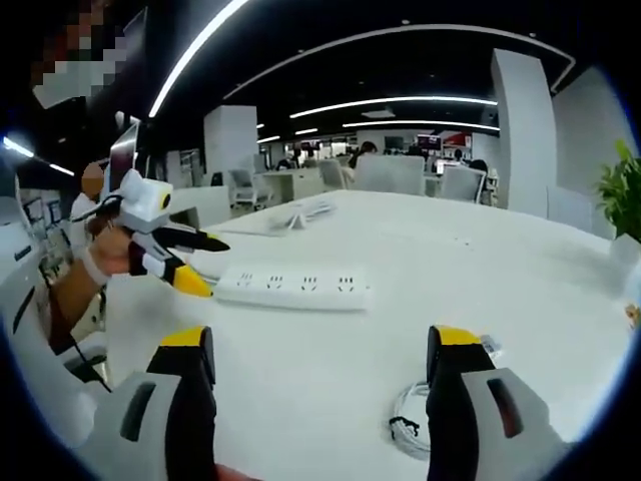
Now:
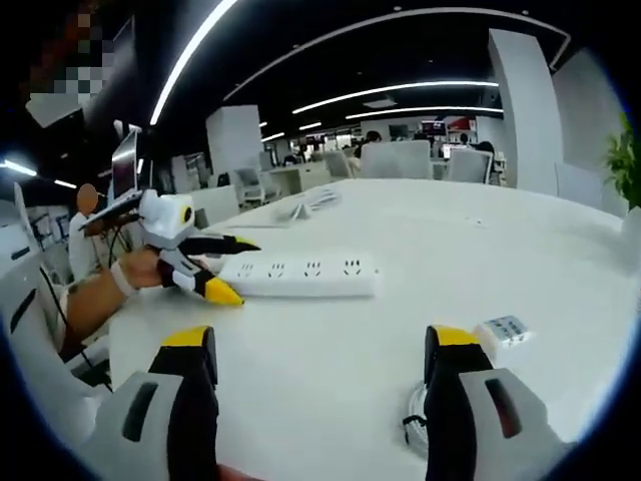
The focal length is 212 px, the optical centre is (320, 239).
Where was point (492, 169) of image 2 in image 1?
[484, 187]
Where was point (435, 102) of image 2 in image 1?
[432, 117]
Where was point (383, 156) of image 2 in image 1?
[377, 169]
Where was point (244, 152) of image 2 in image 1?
[240, 153]
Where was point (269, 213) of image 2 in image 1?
[265, 221]
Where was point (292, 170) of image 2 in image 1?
[286, 175]
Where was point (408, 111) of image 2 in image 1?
[405, 124]
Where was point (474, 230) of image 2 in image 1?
[462, 251]
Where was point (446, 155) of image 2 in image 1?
[439, 171]
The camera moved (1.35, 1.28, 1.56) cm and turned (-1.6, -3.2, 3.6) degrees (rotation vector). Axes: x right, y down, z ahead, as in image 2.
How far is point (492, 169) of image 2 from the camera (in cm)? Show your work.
In image 1: (484, 187)
Lens distortion: too large to triangulate
Estimated depth ≈ 143.6 cm
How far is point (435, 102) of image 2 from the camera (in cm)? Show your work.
In image 1: (432, 117)
Lens distortion: too large to triangulate
Estimated depth ≈ 379.6 cm
